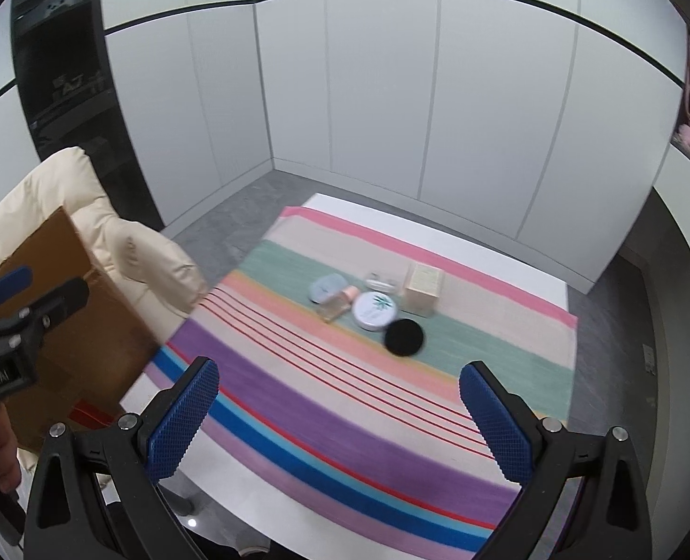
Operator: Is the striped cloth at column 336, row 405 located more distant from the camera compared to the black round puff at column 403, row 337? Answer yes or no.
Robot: no
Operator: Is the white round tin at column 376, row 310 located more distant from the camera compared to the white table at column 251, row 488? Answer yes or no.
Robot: yes
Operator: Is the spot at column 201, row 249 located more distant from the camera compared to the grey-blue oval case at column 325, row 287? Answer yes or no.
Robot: yes
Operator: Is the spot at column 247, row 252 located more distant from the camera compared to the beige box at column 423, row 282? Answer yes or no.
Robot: yes
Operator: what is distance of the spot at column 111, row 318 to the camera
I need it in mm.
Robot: 261 mm or so.
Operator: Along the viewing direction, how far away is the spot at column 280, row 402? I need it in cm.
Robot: 31.1 cm.
